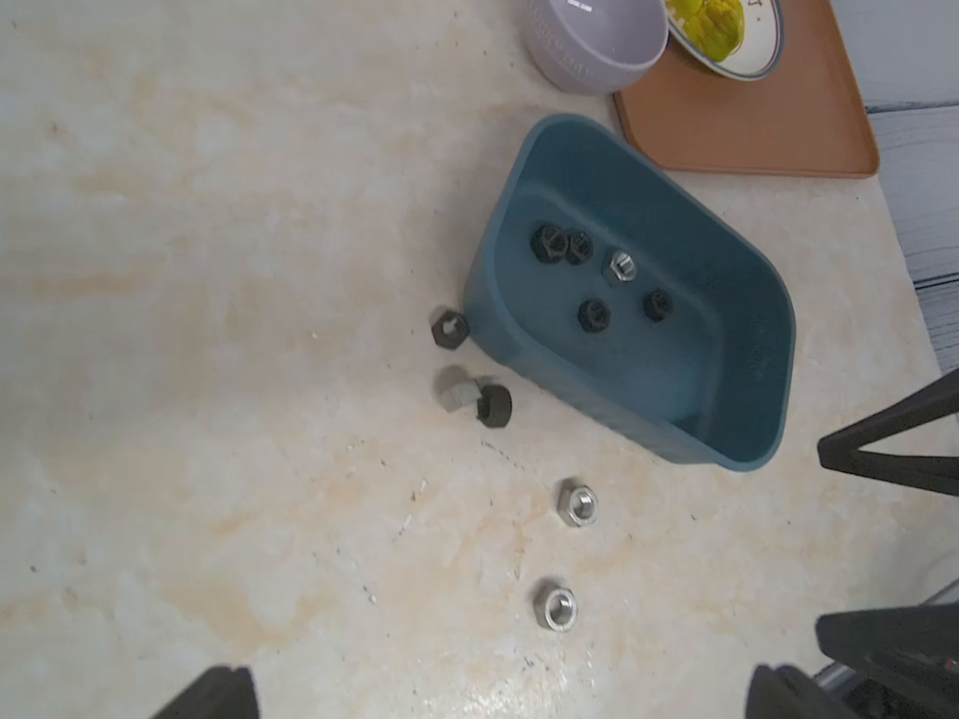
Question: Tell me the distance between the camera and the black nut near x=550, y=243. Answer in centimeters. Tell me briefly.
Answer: That's 39.0 cm.

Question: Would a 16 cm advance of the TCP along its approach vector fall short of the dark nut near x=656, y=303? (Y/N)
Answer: Y

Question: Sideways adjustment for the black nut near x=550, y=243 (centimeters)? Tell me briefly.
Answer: About 4.8 cm to the right, I think.

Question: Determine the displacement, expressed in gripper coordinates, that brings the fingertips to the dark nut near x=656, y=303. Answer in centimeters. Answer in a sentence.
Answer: Move 13.7 cm to the right, 5.9 cm down and 34.2 cm forward.

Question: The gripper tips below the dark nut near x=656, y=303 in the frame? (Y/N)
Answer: Y.

